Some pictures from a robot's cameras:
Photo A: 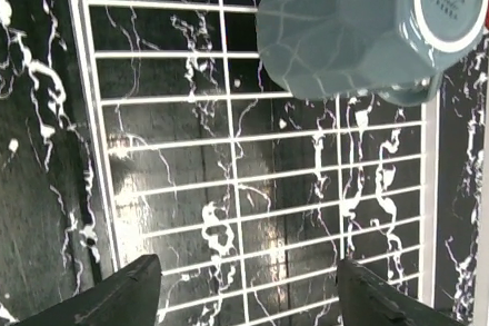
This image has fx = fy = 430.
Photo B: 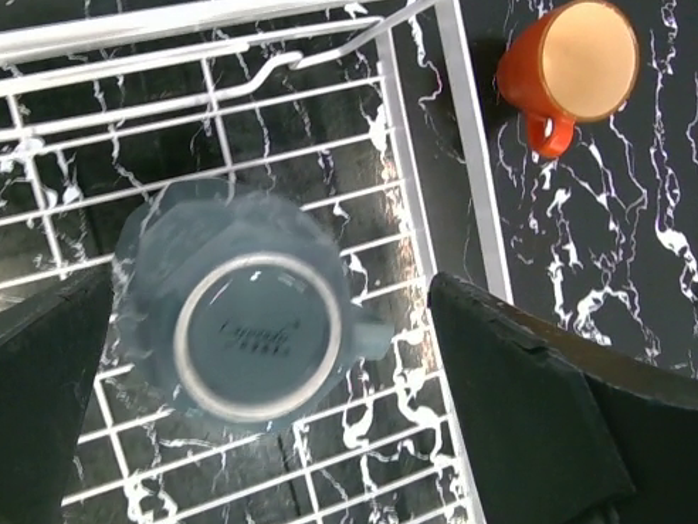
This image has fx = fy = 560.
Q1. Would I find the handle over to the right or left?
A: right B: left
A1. A

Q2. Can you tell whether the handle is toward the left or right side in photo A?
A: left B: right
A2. B

